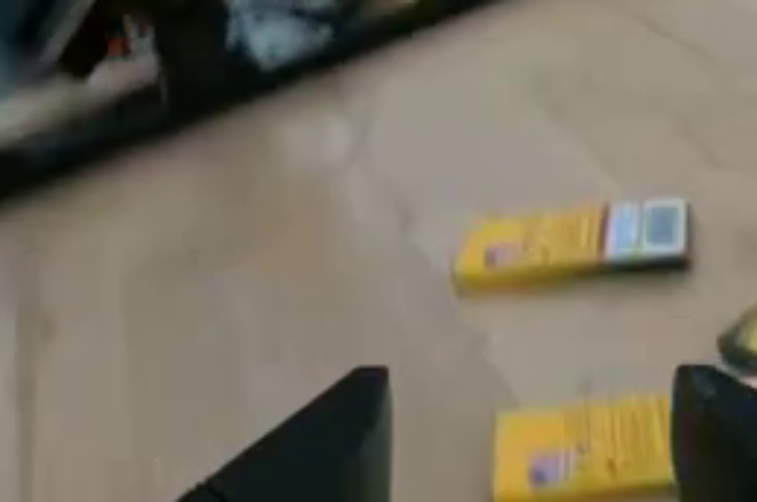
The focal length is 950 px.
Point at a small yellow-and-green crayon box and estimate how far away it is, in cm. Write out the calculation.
Pixel: (600, 237)
Opposite edges: (457, 257), (687, 230)
Span in the image = √((687 − 457)² + (257 − 230)²) = 232 px
Physical span ≈ 9.6 cm
Distance from the camera = focal length × physical span ÷ span in the image = 950 × 9.6 ÷ 232 = 39.3 cm
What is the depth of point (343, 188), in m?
0.497
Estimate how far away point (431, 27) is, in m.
0.630
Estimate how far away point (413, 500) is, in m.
0.319
